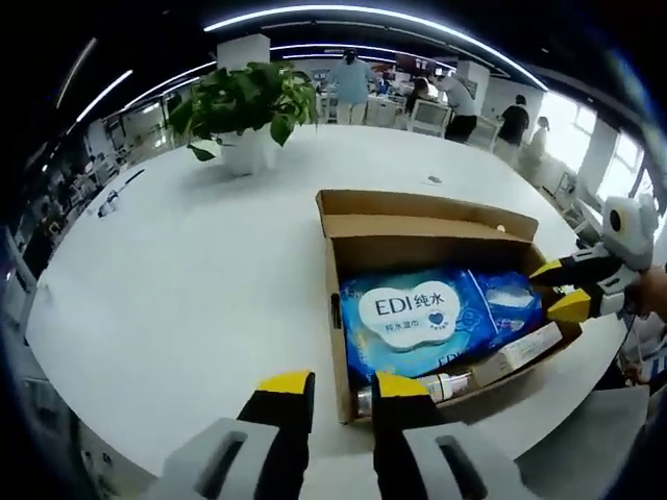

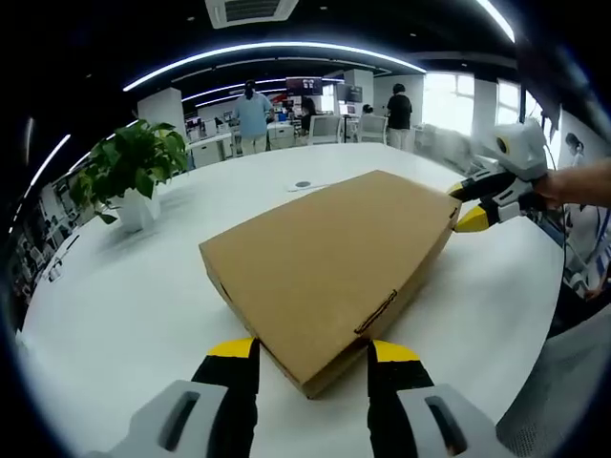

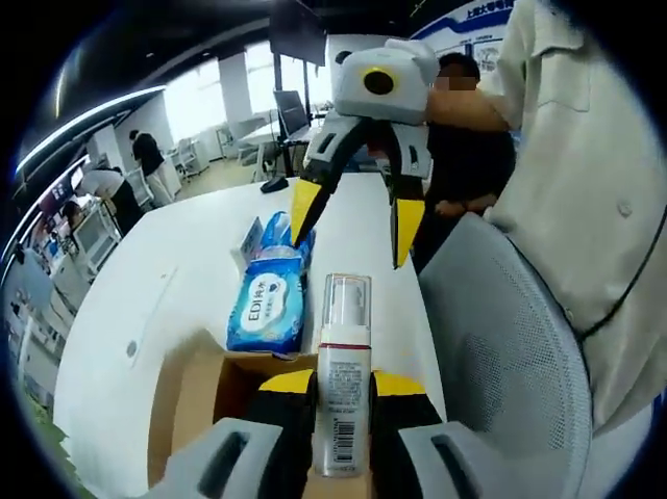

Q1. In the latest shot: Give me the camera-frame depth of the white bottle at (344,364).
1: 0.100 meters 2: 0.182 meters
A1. 1

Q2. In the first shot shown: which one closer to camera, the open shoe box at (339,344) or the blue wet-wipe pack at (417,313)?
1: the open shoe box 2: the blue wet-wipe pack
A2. 1

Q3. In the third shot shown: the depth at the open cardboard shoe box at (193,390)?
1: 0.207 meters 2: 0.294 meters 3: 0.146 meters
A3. 1

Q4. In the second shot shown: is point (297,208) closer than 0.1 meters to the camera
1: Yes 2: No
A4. 2

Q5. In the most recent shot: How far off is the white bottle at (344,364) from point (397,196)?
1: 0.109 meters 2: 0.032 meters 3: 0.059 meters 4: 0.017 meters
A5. 1

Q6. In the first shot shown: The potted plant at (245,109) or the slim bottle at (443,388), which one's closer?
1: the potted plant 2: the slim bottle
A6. 2

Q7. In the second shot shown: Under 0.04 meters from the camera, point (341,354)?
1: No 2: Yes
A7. 1

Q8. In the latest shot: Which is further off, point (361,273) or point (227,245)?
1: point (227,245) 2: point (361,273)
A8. 1

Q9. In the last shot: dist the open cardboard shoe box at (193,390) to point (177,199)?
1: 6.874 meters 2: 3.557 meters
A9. 2

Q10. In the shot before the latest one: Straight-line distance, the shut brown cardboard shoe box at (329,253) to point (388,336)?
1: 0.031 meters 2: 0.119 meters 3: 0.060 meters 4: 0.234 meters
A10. 2

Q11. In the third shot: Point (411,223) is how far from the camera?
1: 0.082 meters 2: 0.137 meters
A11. 2

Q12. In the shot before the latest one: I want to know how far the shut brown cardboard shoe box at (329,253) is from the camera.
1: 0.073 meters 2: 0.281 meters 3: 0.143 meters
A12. 3

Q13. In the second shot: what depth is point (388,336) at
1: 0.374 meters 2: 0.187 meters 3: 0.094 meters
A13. 2

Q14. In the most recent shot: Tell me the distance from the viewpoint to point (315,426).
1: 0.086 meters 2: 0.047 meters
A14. 1

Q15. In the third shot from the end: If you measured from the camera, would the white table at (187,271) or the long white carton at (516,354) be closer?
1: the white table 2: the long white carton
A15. 2

